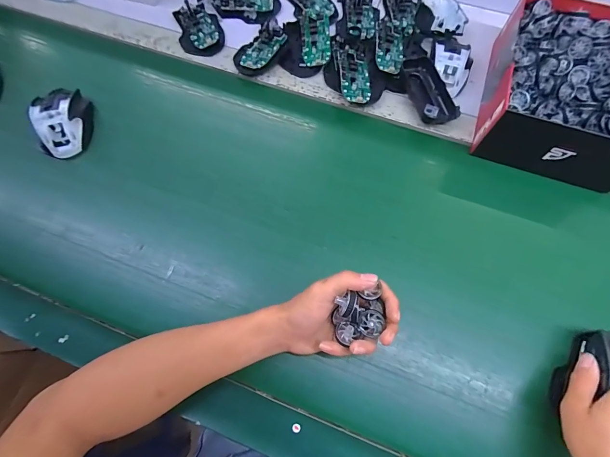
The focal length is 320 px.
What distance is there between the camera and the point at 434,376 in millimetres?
348

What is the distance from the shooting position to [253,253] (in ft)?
2.20

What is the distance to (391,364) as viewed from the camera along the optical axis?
355mm

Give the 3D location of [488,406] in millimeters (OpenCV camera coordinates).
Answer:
(199, 192, 343)

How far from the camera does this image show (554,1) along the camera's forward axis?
0.44 meters

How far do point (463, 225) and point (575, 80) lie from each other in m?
0.26

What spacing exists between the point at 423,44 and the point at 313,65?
0.19m

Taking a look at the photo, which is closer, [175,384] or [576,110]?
[175,384]

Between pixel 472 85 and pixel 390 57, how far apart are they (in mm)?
139

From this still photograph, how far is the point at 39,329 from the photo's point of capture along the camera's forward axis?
37.0 centimetres

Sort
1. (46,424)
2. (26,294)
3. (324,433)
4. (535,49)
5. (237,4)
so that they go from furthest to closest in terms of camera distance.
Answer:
(237,4) → (535,49) → (26,294) → (324,433) → (46,424)

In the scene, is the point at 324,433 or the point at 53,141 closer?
the point at 324,433

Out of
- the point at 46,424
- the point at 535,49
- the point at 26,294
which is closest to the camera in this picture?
the point at 46,424

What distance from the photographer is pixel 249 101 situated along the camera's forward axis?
489 mm

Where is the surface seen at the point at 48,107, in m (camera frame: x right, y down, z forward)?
(-0.352, -0.167, 0.436)

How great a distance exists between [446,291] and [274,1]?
2.029 feet

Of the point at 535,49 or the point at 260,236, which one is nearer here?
the point at 535,49

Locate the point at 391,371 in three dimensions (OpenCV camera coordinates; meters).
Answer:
(0.096, 0.158, 0.351)

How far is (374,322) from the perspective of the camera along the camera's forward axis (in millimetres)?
312

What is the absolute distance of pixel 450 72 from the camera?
481 mm

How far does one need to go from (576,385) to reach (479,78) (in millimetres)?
440

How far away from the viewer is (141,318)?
37.8 centimetres

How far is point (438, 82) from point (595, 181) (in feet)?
0.80
